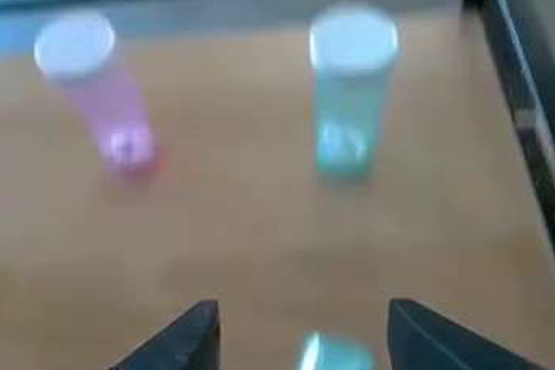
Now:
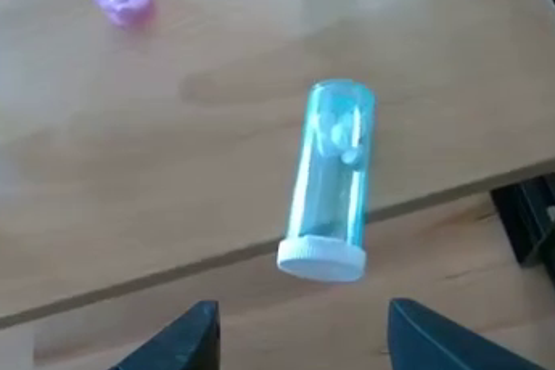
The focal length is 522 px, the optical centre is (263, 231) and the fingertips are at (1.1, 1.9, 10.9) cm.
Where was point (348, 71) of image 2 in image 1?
[350, 305]
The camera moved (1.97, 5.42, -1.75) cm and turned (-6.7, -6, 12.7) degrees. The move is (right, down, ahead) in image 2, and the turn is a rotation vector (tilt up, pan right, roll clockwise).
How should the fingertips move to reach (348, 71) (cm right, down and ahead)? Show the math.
Match in image 1: (350, 305)
Lens distortion: small
With the camera's turn undone = (350, 305) rotated by (6.7, 6, -12.7) degrees = (414, 218)
Shift in y = 218 − 71 = 147 px
Pixels from centre = 218 − 231 = -13 px
Depth = (focal length × move down − pixels from centre × move ahead) ÷ shift = (522 × 5.42 − (-13) × (-1.75)) ÷ 147 = (2829.24 − 22.75) ÷ 147 = 2806.49 ÷ 147 = 19.1 cm
Right of the camera = (x − centre x) × depth ÷ focal length = (348 − 263) × 19.1 ÷ 522 = 3.1 cm
Down from the camera = (y − centre y) × depth ÷ focal length = (71 − 231) × 19.1 ÷ 522 = -5.9 cm
From the fingertips = (right, down, depth) − fingertips = (3.1, -5.9, 19.1) − (1.1, 1.9, 10.9) = (2.0, -7.8, 8.2) cm
Between the fingers? no
